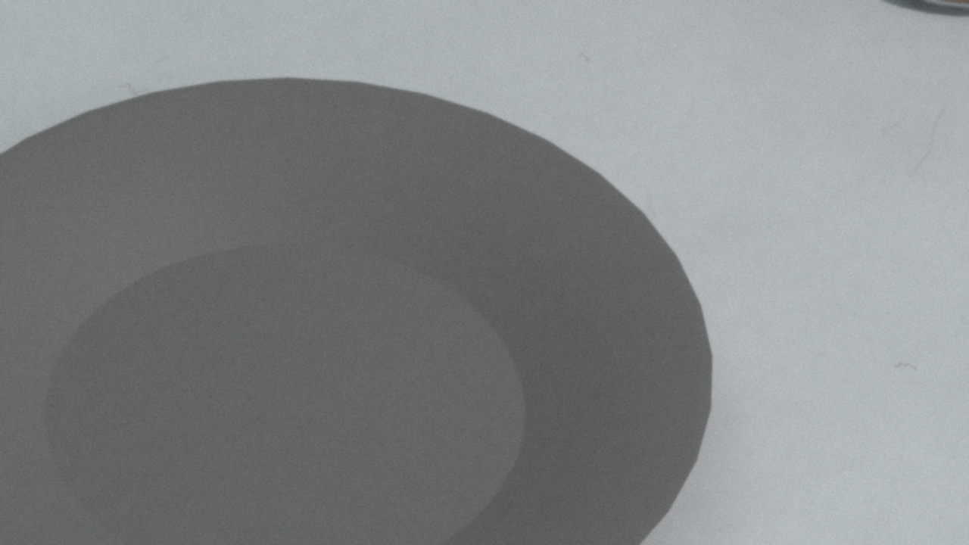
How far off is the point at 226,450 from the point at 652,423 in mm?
92

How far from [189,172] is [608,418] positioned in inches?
4.75

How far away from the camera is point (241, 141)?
0.923m

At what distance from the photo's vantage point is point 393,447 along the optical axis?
34.14 inches

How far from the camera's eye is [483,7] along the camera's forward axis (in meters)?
0.983

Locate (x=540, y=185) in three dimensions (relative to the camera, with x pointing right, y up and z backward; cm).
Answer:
(1.3, 2.0, -91.1)

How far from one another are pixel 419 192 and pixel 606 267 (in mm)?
50

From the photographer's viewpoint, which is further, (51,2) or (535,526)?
(51,2)

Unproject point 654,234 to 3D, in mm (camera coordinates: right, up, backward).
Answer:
(38, 9, -896)

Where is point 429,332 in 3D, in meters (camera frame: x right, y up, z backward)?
(-0.012, -0.013, -0.893)

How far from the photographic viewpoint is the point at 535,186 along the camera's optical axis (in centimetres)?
91.1

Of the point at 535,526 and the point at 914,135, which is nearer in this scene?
the point at 535,526

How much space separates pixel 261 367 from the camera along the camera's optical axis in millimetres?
884

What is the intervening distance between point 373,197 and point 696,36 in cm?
10.5

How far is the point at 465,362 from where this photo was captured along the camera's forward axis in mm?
887

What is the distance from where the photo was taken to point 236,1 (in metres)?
0.982

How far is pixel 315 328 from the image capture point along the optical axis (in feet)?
2.931

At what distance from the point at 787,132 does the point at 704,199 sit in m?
0.032

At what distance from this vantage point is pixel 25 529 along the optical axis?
0.837 m
